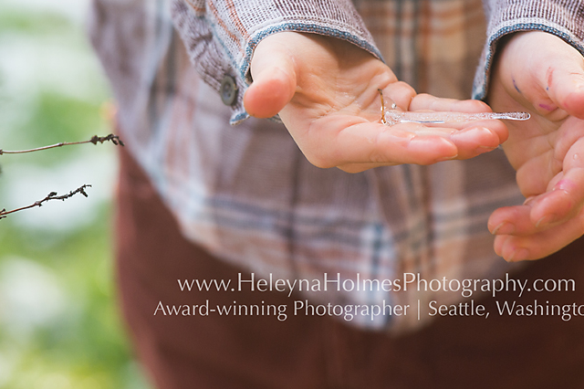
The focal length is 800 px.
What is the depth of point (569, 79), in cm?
33.6
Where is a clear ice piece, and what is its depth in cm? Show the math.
Position in the image: (444, 116)
Endpoints: (382, 118), (530, 116)
Span in the image = √((530 − 382)² + (118 − 116)²) = 148 px
Actual span ≈ 6.9 cm
Distance from the camera = focal length × actual span ÷ span in the image = 800 × 6.9 ÷ 148 = 37.3 cm
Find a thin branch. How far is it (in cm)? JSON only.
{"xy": [43, 147], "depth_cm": 35.7}
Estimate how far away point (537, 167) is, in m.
0.386
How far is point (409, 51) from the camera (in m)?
0.499
